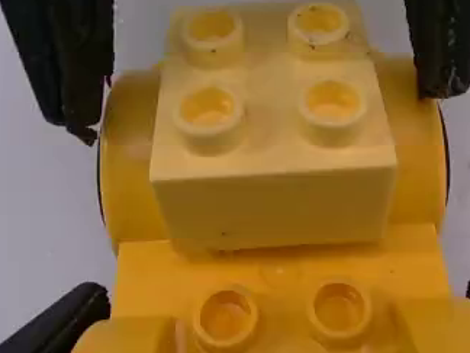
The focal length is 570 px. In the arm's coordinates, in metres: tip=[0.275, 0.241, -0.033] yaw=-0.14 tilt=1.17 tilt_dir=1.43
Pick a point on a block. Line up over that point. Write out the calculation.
Block: pixel (274, 148)
Going straight down, the gripper lands at: (291, 314)
Error right in the image ≈ -0.002 m
Error up in the image ≈ 0.010 m
Image right, in the arm's axes = (cos(yaw), sin(yaw)) = (cos(-0.14), sin(-0.14)) = (0.990, -0.140)
Image up, in the arm's axes = (-sin(yaw), cos(yaw)) = (0.140, 0.990)
Move = error right × image right + error up × image up = -0.002 × (0.990, -0.140) + 0.010 × (0.140, 0.990) = (-0.001, 0.010) m
Target = tip + move = (0.275, 0.241) + (-0.001, 0.010) = (0.274, 0.251) m
Distance to move = √((-0.001)² + 0.010²) = 0.010 m
Lined up before the move (within 0.02 m)? 0.010 < 0.02, so yes
